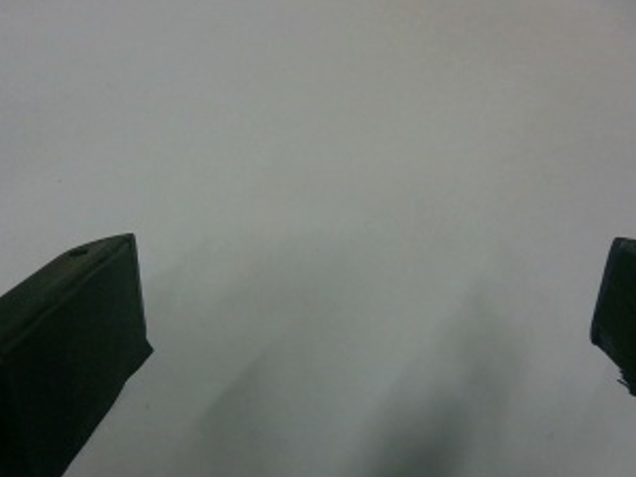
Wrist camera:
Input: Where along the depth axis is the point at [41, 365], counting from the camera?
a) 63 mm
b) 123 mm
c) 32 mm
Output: a) 63 mm
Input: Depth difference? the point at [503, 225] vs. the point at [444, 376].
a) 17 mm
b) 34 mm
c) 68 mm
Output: b) 34 mm
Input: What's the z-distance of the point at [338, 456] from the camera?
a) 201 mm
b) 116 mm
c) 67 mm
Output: b) 116 mm
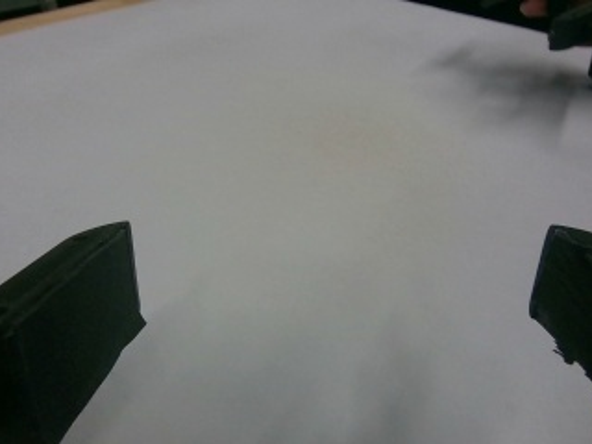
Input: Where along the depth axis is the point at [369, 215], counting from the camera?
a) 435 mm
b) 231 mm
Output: b) 231 mm
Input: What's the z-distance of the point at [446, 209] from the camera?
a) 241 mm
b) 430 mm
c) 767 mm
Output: a) 241 mm
